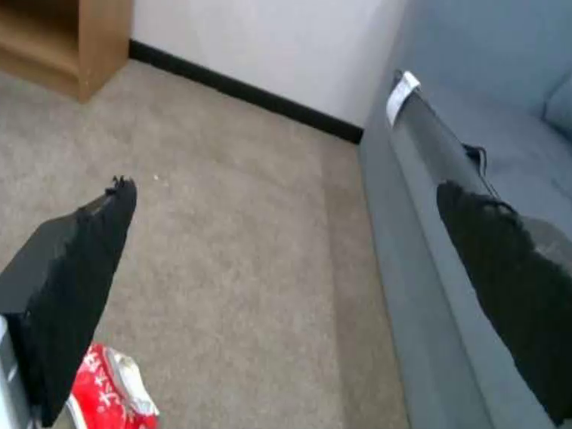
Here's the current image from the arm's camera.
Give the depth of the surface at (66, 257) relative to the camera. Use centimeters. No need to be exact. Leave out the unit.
8
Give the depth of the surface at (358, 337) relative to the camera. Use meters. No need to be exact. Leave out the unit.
0.74
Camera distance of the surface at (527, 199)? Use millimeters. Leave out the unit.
529
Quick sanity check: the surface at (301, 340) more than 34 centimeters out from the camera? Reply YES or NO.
YES
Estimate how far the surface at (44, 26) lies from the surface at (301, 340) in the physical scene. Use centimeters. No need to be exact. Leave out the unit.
97
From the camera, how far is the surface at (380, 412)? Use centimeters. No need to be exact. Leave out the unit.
65
